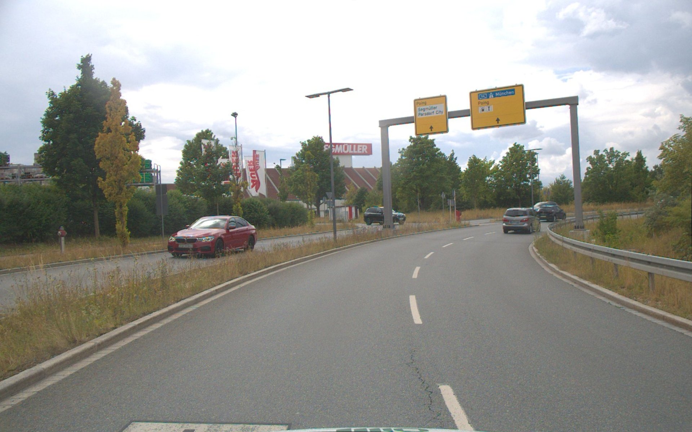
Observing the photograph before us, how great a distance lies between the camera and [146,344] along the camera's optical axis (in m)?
6.80

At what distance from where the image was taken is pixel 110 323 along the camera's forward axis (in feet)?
26.4

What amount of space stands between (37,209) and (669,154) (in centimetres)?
3091

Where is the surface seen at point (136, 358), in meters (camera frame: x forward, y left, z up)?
(6.17, 2.29, -1.47)

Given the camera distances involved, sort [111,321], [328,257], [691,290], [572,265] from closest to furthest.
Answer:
1. [111,321]
2. [691,290]
3. [572,265]
4. [328,257]

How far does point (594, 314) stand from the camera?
360 inches

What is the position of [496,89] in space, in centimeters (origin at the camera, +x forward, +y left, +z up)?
(3235, -806, 651)

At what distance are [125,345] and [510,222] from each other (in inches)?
1282

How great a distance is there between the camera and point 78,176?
33.9 metres

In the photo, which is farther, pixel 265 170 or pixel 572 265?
pixel 265 170

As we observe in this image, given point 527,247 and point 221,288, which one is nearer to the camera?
point 221,288

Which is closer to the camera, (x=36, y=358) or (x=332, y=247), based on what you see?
(x=36, y=358)

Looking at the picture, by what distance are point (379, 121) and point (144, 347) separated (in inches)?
1174

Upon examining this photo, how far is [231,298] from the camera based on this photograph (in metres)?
10.5

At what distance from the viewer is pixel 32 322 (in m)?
8.18

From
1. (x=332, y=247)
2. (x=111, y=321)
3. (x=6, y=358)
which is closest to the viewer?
(x=6, y=358)

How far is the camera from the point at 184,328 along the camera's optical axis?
7.77 metres

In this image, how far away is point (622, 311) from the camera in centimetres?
965

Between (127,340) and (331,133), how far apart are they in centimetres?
2087

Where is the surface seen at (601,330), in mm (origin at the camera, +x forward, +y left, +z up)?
(7889, -3384, -1529)

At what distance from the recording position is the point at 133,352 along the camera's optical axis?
6462mm

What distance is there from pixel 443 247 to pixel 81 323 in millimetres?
19367

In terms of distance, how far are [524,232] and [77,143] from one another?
2698cm
